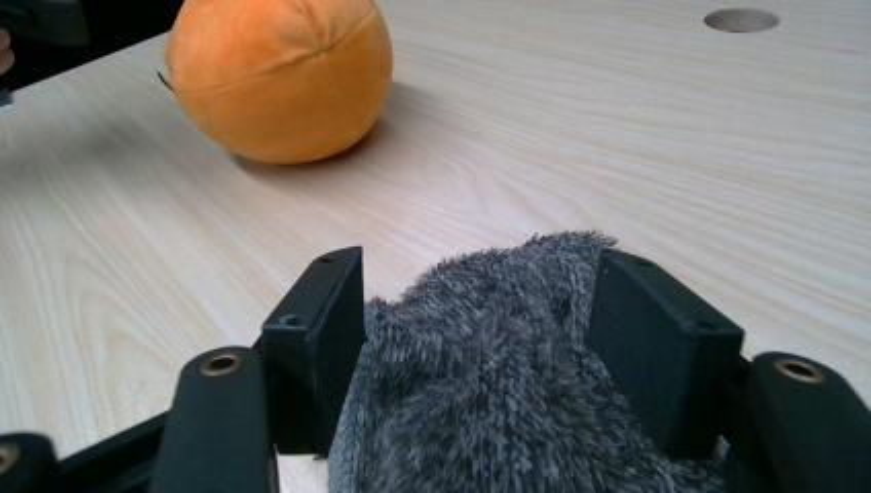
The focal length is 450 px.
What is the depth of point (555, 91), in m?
0.30
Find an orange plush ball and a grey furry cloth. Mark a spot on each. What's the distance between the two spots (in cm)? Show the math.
Orange plush ball: at (280, 64), depth: about 21.7 cm
Grey furry cloth: at (487, 411), depth: about 10.6 cm
Gap in the image plane: about 15.6 cm
Depth gap = 21.7 - 10.6 = 11.1 cm
Straight-line distance = sqrt(gap in the image plane^2 + depth gap^2) = sqrt(15.6^2 + 11.1^2) = 19.1 cm
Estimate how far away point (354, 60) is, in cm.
23.0
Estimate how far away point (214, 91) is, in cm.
22.7
